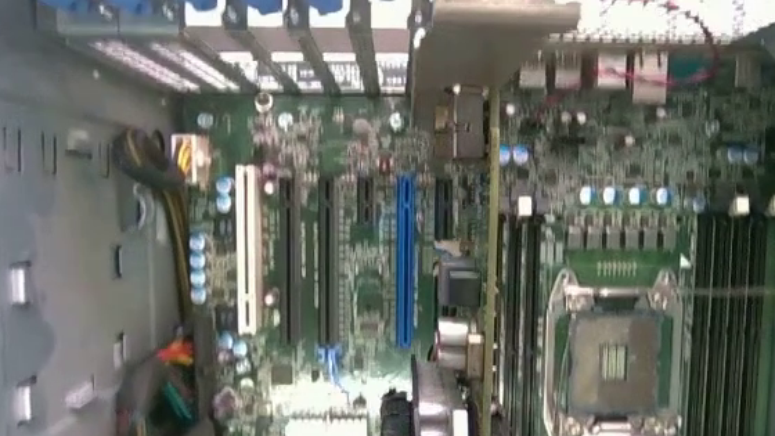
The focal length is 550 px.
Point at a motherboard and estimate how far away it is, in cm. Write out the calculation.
Pixel: (338, 216)
Edge pixels: (191, 272), (770, 272)
Span in the image = 770 - 191 = 579 px
True span: about 31.2 cm
Distance from the camera = focal length * true span / span in the image = 550 * 31.2 / 579 = 29.6 cm
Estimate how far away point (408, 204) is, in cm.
28.4
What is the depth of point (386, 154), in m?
0.290
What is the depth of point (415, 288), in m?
0.294
